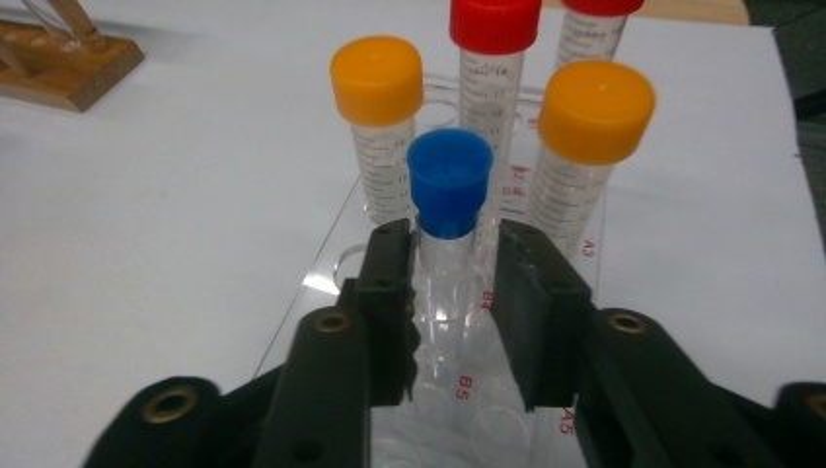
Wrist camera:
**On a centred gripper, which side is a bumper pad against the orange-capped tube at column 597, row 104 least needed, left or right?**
left

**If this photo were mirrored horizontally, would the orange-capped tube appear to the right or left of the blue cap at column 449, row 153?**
left

